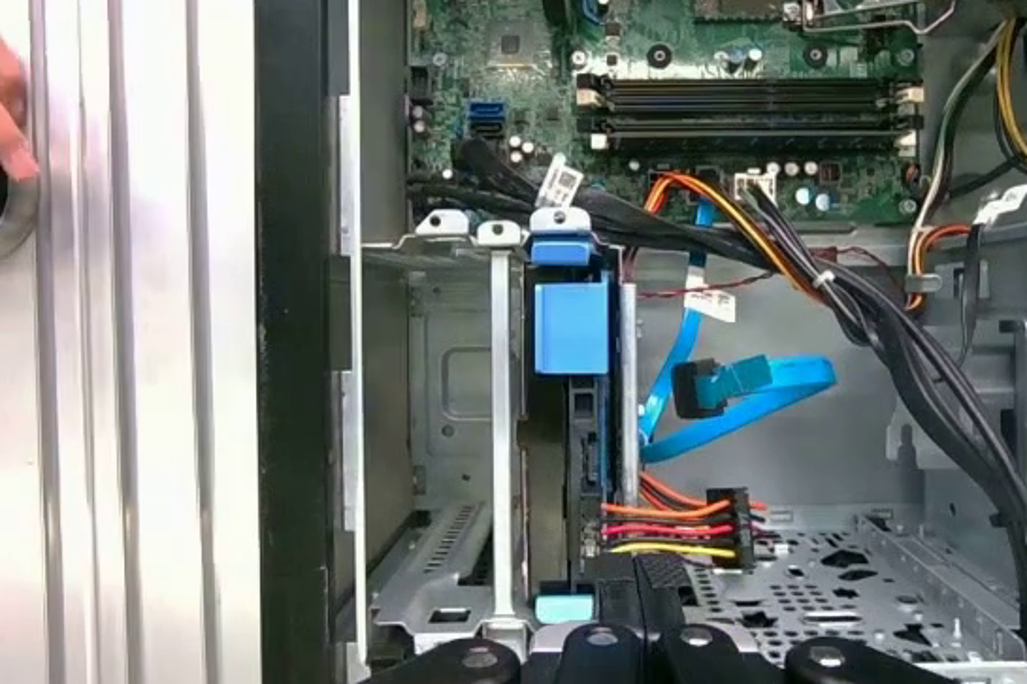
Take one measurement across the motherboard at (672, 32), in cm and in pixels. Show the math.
True span ≈ 24.1 cm
Endpoints: (411, 32), (916, 32)
Span in the image = 916 - 411 = 505 px
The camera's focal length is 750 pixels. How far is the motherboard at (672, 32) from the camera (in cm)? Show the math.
Depth = focal length × true span / span in the image = 750 × 24.1 / 505 = 35.8 cm
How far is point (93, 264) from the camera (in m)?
0.376
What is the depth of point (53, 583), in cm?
37.5
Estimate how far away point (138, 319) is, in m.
0.376
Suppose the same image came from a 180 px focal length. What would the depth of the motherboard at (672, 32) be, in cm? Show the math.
Depth = focal length × true span / span in the image = 180 × 24.1 / 505 = 8.6 cm
